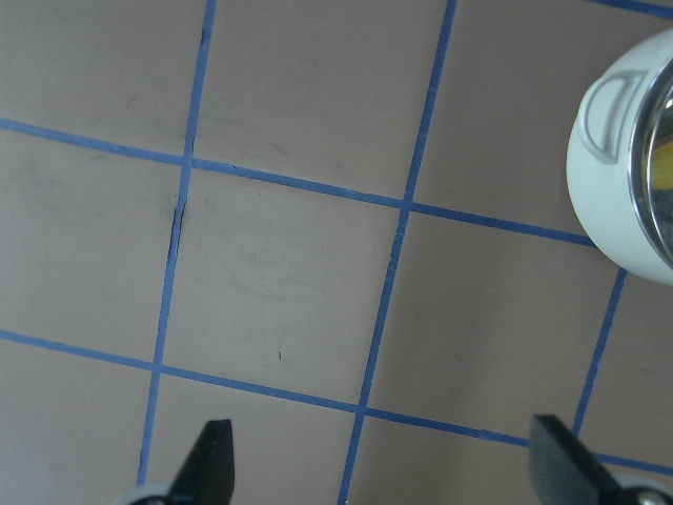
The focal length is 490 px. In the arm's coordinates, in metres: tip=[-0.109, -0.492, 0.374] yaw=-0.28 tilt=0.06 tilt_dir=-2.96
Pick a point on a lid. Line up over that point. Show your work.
Lid: pixel (653, 134)
Spot straight below the gripper: (370, 261)
Offset right in the picture ~ 0.217 m
Offset up in the picture ~ 0.117 m
Picture right, in the arm's axes = (cos(yaw), sin(yaw)) = (cos(-0.28), sin(-0.28)) = (0.961, -0.276)
Picture up, in the arm's axes = (-sin(yaw), cos(yaw)) = (0.276, 0.961)
Move = offset right * picture right + offset up * picture up = 0.217 * (0.961, -0.276) + 0.117 * (0.276, 0.961) = (0.241, 0.053) m
New position = tip + move = (-0.109, -0.492) + (0.241, 0.053) = (0.132, -0.439) m
Distance to move = sqrt(0.241**2 + 0.053**2) = 0.247 m
Lined up already (within 0.02 m)? 0.247 >= 0.02, so no
